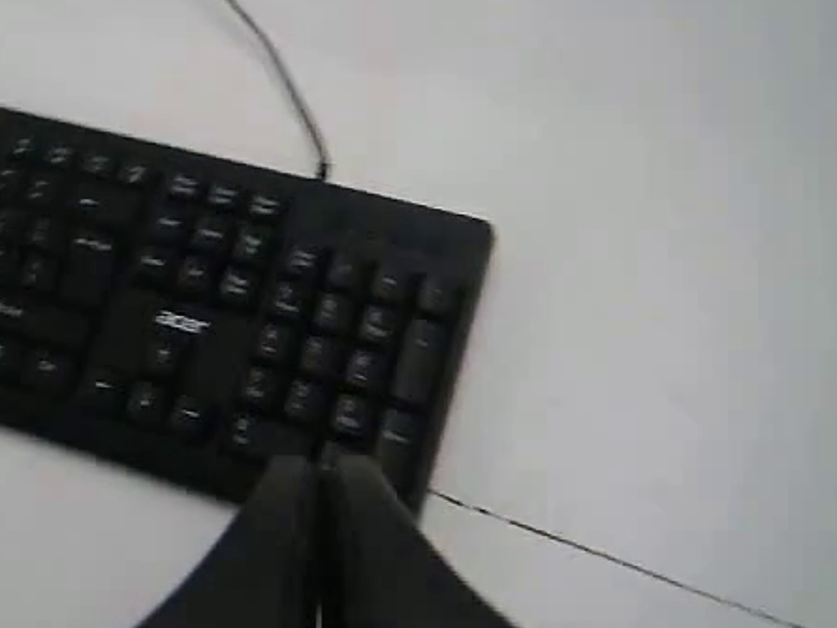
Question: In a straight line, how far is the keyboard seen at (183, 316) from the fingertips? Answer in mm. Reply in plain English.
Answer: Distance from the fingertips to the keyboard seen at (183, 316): 275 millimeters.

